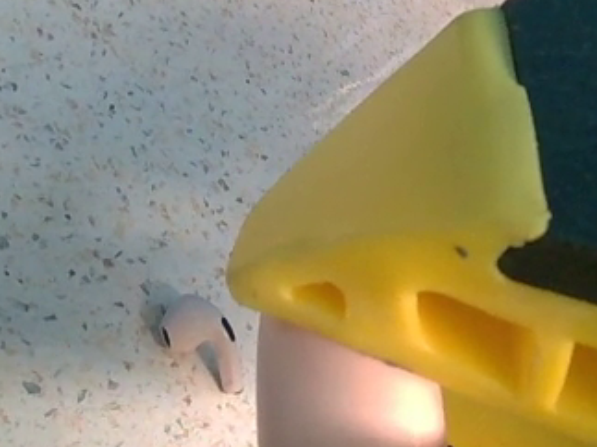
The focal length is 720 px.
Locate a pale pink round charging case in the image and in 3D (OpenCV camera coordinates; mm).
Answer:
[352,416], at (5, 19, 72)

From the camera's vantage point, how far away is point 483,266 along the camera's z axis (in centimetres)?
5.6

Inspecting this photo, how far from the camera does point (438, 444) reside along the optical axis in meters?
0.075

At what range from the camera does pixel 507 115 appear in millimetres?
61

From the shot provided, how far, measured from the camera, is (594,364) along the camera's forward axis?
0.063 m

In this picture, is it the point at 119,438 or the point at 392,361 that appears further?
the point at 119,438

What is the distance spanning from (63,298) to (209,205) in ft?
0.213

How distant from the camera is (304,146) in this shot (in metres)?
0.290

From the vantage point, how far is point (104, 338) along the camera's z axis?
0.612ft

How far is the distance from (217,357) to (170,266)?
3.0 cm

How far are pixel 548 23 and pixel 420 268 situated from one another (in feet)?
0.097

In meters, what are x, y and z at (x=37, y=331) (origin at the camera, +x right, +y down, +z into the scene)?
(-0.061, 0.026, 0.174)

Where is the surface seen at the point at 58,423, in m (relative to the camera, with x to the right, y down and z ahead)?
(-0.055, 0.046, 0.169)

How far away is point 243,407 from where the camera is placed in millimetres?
212

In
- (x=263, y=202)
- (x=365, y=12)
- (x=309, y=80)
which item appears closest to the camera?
(x=263, y=202)

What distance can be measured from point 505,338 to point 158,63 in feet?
0.652

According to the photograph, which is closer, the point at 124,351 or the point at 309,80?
the point at 124,351

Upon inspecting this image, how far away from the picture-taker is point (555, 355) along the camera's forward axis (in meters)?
0.060
